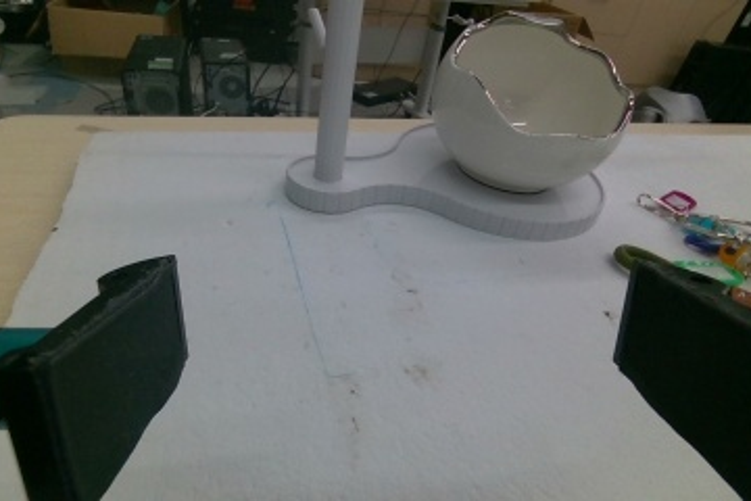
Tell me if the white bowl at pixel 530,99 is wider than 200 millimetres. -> no
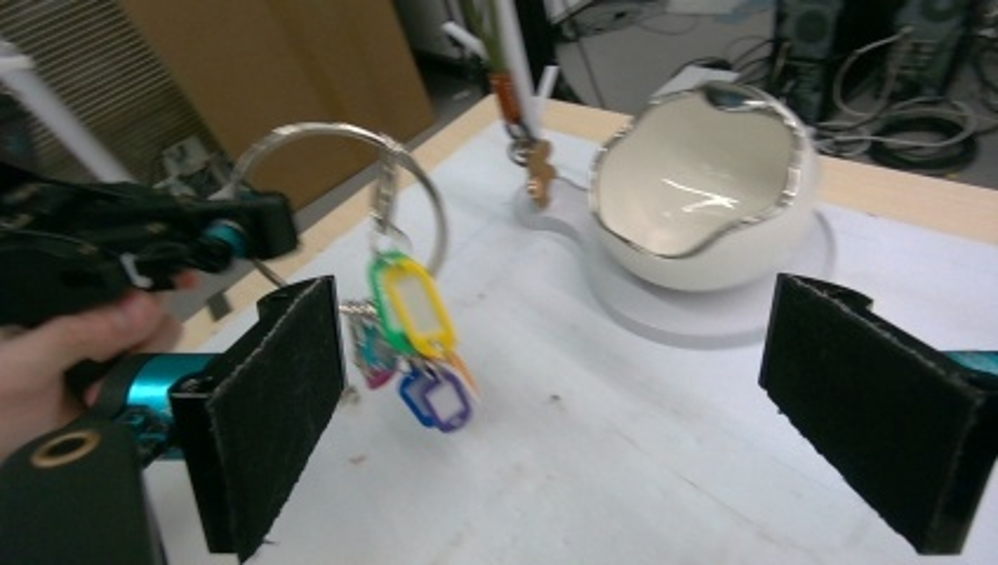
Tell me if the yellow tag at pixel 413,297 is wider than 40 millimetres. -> no
